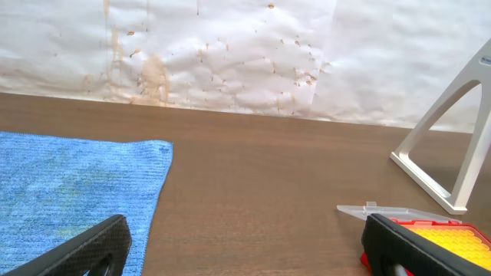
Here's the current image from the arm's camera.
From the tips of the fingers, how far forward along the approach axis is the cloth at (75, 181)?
19.4cm
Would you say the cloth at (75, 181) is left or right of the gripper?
left
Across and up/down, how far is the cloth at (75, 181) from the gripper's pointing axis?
24.2cm to the left / 13.1cm down
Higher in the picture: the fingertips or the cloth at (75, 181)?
the cloth at (75, 181)
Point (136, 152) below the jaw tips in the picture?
no
